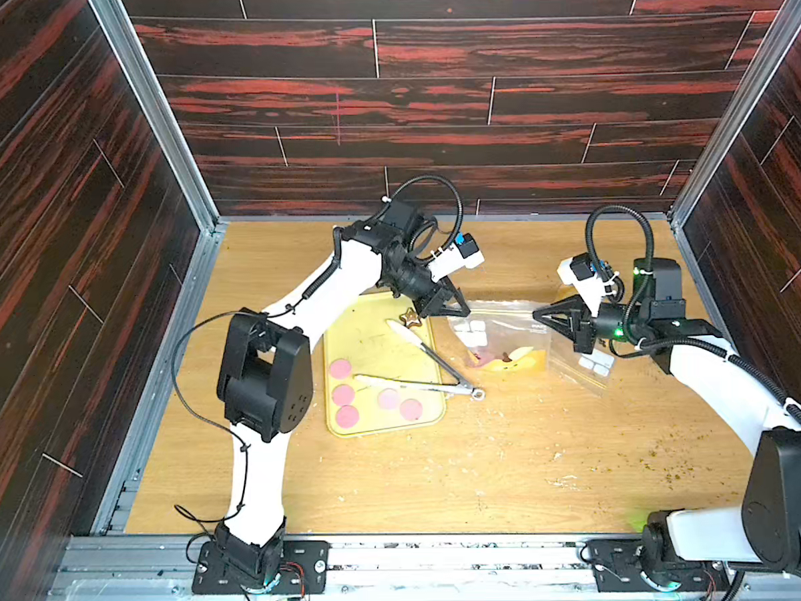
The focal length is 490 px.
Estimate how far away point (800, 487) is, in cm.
42.2
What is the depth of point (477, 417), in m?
0.91
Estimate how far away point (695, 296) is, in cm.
108.5
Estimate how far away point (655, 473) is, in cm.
84.4
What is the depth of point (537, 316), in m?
0.82
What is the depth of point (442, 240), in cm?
77.5
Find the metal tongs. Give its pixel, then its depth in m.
(458, 386), 0.912 m
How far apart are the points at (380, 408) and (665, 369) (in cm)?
50.5
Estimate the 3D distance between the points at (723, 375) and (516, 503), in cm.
42.5
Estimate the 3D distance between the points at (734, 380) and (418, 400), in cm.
53.4
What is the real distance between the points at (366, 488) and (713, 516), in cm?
51.5
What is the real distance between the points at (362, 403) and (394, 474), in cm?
14.4
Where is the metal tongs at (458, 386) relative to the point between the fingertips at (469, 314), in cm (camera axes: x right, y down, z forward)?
-1.5, 14.1, 6.4
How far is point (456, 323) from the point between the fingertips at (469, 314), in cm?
2.7
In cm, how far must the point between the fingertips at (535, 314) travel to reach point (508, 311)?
4.5
